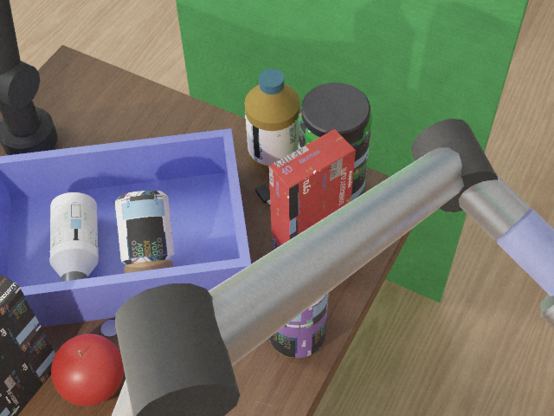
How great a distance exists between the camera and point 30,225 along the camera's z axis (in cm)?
105.6

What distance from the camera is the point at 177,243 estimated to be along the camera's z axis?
1.037m

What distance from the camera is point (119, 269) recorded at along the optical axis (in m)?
1.017

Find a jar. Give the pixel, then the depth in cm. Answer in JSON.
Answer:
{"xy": [144, 230], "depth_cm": 95.0}

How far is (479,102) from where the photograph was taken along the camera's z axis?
1343mm

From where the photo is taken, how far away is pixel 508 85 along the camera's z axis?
2221mm

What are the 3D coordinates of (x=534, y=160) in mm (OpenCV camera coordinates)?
(632, -116, 2076)

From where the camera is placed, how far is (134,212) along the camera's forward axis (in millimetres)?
952

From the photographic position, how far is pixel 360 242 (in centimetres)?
56.7

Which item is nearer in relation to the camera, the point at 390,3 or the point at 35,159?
the point at 35,159

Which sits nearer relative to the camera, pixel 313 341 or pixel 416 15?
pixel 313 341

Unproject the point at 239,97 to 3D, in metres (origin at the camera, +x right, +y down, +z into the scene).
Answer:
(-0.073, -0.215, 1.647)

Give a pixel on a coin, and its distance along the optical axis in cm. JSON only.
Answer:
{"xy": [109, 328], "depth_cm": 97.3}

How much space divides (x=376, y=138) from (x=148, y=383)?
1.161 meters

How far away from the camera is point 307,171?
887mm

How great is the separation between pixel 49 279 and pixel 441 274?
3.197 feet

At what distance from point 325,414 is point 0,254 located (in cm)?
90.8

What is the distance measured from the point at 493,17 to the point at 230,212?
1.578 feet

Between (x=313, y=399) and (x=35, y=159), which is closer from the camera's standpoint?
(x=313, y=399)
